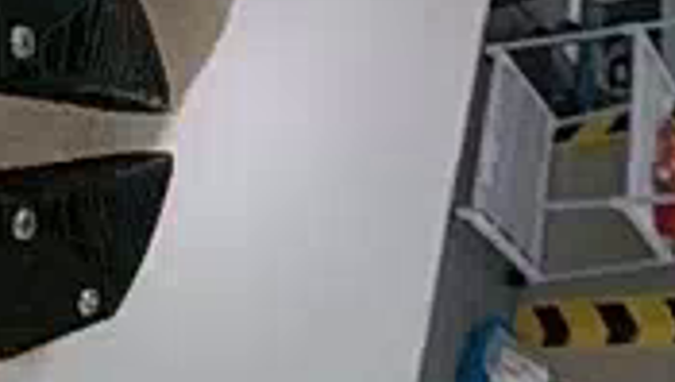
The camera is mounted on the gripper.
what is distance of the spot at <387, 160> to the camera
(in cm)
About 52.0 cm.
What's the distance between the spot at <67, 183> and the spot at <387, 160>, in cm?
My estimate is 36.4 cm.
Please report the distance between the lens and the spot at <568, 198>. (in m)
Around 2.466 m.
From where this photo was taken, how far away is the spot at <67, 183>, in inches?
6.5 in or so.
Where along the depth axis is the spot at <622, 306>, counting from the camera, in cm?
I'd say 218.7 cm.
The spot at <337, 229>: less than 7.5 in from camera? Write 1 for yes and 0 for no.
0
